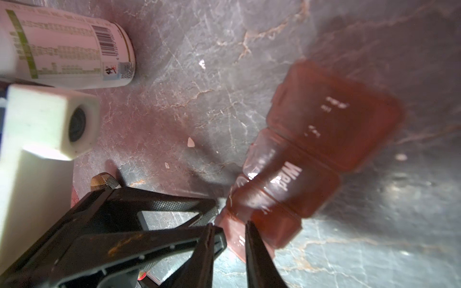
In the wrist view, how should the gripper be shifted to sit in line with the white bottle at column 67, row 47 (m)?
Left: 0.109 metres, up: 0.091 metres.
How much reach is still needed along the approach axis to get level with the white bottle at column 67, row 47 (m)?
0.066 metres.
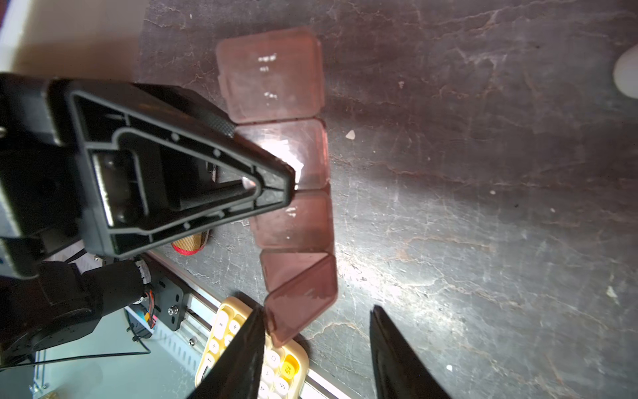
In the wrist view, how should the gripper be shifted to sit in line with the containers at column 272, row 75 (m)?
Left: 0.015 metres, up: 0.087 metres.
How much reach is still needed along the approach axis to get level with the containers (m)?
0.034 metres.
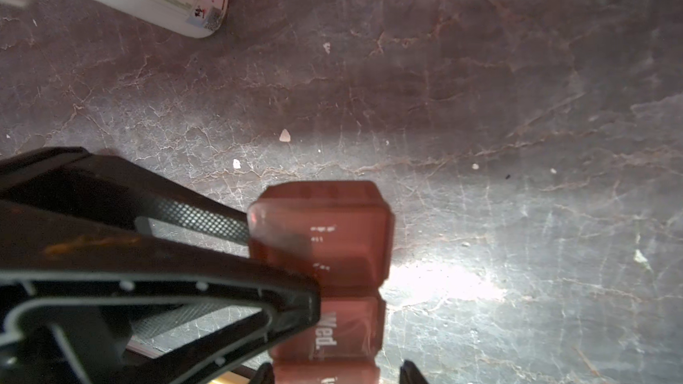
In the wrist view, how should the gripper be shifted to sit in line with the printed label at column 166, row 7 (m)?
Left: 0.093 metres, up: 0.120 metres.
How much reach is still needed along the approach axis to get level with the printed label at column 166, row 7 (m)?
0.132 metres.
